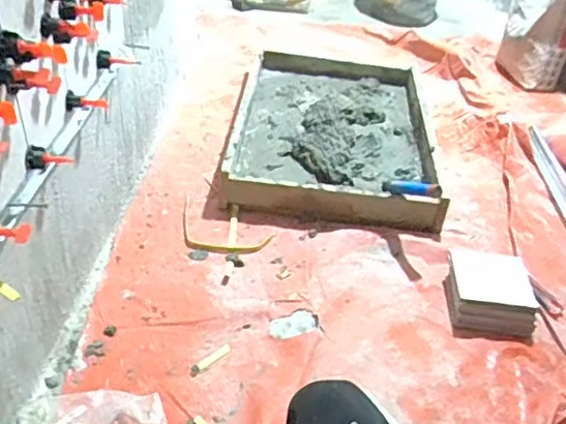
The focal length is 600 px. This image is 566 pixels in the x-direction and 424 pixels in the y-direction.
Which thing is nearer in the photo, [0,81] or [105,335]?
[0,81]

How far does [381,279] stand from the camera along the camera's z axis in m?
1.241

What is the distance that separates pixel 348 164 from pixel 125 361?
741 millimetres

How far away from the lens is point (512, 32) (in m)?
2.035

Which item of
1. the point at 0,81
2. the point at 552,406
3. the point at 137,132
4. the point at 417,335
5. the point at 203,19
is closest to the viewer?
the point at 0,81

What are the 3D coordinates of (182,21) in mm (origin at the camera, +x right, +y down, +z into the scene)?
(-369, -702, 2195)

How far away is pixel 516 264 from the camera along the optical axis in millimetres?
1242

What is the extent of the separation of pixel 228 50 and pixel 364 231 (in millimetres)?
1005

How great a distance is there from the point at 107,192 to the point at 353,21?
151.8 cm

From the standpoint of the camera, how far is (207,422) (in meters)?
0.935

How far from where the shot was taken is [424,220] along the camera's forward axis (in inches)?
52.53

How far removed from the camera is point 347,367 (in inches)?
41.64

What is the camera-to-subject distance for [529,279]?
1.218 m

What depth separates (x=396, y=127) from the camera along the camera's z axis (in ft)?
5.612

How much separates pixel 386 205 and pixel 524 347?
40.6 cm

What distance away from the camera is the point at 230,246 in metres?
1.269

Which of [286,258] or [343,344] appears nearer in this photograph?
[343,344]

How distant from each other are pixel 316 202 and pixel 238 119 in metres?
0.343

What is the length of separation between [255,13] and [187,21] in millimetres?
306

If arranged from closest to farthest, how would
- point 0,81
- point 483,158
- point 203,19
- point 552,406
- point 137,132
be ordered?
point 0,81 → point 552,406 → point 137,132 → point 483,158 → point 203,19

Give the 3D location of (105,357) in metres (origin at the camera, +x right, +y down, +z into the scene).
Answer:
(-0.302, 0.247, 1.015)

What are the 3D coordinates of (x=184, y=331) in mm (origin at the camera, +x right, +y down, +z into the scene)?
(-177, 215, 1076)

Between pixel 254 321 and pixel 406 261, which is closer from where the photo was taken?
pixel 254 321
